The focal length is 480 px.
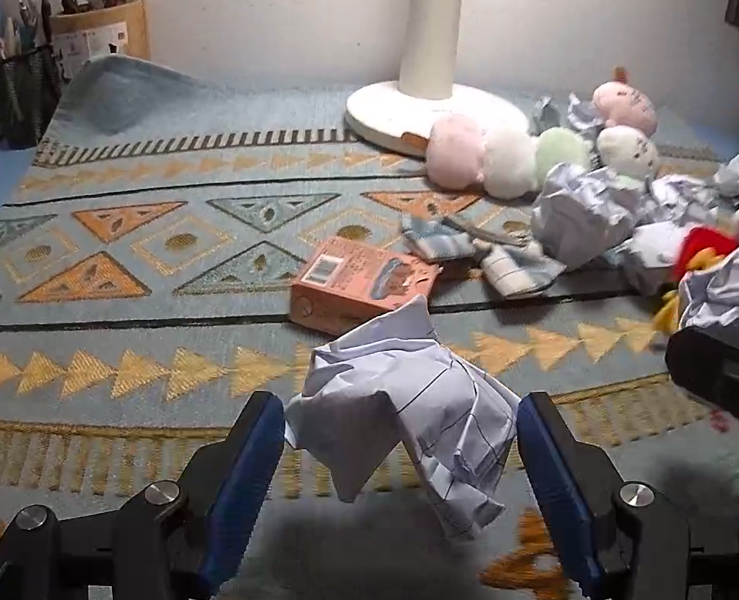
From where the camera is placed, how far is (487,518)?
0.359 ft

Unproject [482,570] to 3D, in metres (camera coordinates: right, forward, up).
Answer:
(0.035, 0.133, -0.088)

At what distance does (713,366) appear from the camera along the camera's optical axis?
110mm

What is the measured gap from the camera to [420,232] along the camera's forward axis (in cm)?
22.8

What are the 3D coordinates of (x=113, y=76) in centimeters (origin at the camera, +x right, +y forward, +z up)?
(-22.1, 33.0, 18.6)

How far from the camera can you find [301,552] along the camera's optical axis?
0.450 ft

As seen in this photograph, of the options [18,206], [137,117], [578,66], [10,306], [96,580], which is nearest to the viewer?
[96,580]

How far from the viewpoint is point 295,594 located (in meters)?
0.13

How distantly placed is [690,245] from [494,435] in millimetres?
157

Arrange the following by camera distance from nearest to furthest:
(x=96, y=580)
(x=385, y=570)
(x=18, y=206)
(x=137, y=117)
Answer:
(x=96, y=580) < (x=385, y=570) < (x=18, y=206) < (x=137, y=117)

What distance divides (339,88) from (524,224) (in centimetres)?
25.6

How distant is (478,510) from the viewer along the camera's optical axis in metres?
0.11

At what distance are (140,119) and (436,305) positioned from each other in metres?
0.33

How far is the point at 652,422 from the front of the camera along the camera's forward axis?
6.86 inches

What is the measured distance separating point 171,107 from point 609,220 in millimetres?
376

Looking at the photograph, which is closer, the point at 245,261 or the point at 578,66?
the point at 245,261

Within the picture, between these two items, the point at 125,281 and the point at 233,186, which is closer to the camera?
the point at 125,281

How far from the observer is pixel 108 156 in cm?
33.4

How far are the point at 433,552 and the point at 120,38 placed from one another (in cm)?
42.1

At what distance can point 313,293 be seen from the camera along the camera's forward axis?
0.20 metres

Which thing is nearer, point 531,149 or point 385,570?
point 385,570

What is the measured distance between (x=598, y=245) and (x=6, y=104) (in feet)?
1.68

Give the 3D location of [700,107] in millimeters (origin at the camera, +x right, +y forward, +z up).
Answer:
(441, 483, 254)
